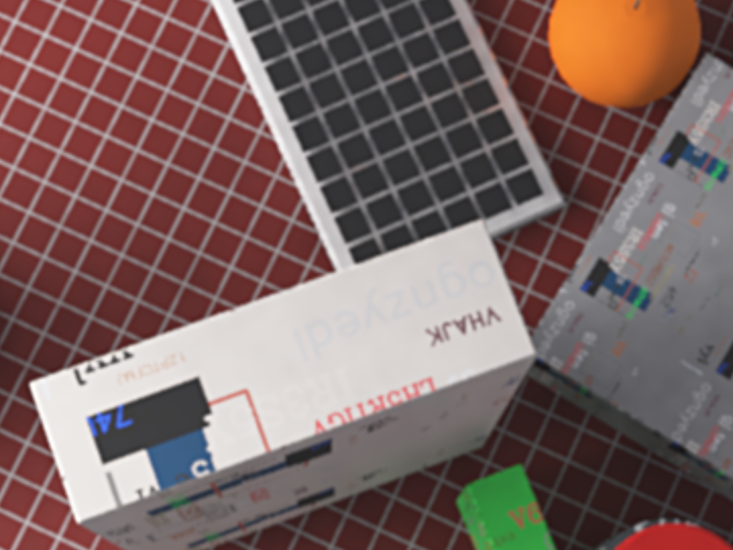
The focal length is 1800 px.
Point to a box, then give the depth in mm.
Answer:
(290, 398), 690 mm

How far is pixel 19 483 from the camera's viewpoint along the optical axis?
968mm

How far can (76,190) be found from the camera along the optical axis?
3.293 feet

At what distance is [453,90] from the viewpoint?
1.00 m

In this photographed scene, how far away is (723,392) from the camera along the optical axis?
93.0cm

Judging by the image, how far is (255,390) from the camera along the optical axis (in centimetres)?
69.0
